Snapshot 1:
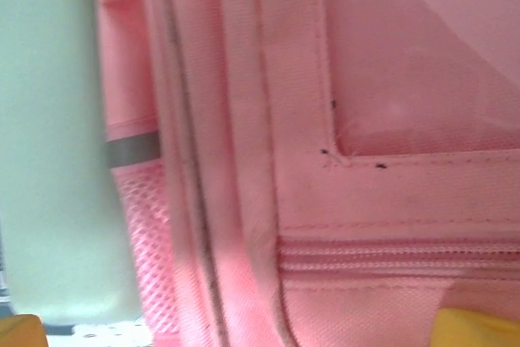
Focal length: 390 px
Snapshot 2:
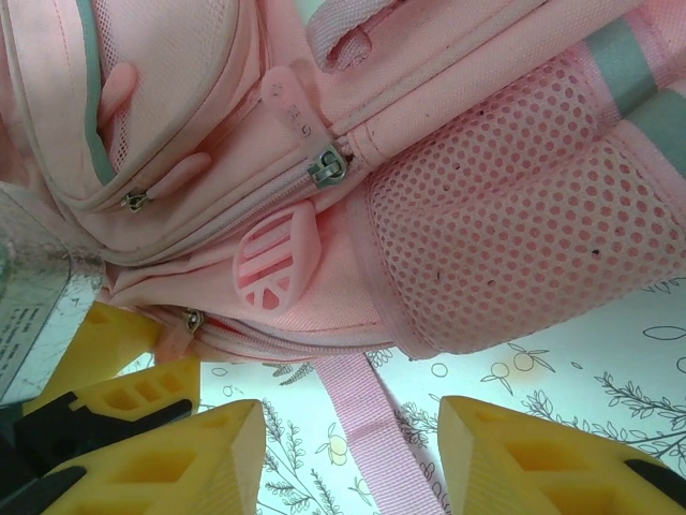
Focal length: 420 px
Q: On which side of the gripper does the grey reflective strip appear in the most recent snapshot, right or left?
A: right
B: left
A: A
